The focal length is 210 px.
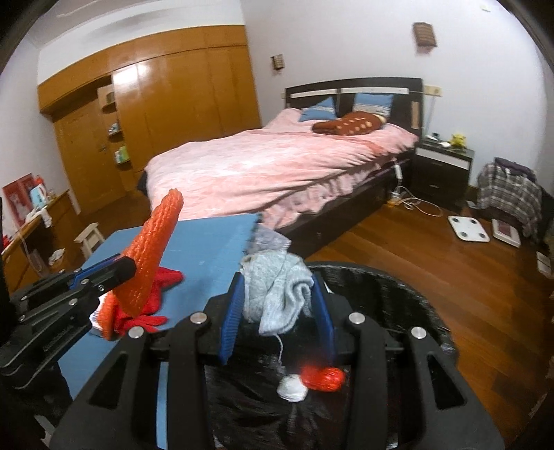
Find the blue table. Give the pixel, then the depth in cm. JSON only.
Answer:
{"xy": [204, 242], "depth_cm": 49.7}

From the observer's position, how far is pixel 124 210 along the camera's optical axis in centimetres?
237.5

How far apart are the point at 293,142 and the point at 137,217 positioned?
194.9 centimetres

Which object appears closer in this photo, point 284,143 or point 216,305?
point 216,305

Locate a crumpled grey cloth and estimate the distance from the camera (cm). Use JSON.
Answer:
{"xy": [277, 287], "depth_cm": 11.6}

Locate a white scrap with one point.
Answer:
[293,389]

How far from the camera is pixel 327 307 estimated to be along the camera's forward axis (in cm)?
8.6

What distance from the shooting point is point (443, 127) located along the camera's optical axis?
126.2 cm

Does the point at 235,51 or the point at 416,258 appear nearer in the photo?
the point at 416,258

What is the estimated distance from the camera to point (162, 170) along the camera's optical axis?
1.119m

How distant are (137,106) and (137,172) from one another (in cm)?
101.0

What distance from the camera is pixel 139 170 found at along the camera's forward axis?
8.524 ft

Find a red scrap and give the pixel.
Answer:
[324,377]

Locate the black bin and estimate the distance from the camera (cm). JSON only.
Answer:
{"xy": [398, 294], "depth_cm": 29.1}

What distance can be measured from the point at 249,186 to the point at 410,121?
5.427 feet

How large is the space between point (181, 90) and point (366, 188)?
297.2 centimetres

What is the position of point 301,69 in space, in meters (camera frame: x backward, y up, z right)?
(-2.228, 2.087, 0.312)

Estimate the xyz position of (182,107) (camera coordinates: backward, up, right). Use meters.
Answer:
(-2.607, 1.817, -1.433)

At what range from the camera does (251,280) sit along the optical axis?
0.393 ft

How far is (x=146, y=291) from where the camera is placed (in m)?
0.149

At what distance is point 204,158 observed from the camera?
125.0 centimetres
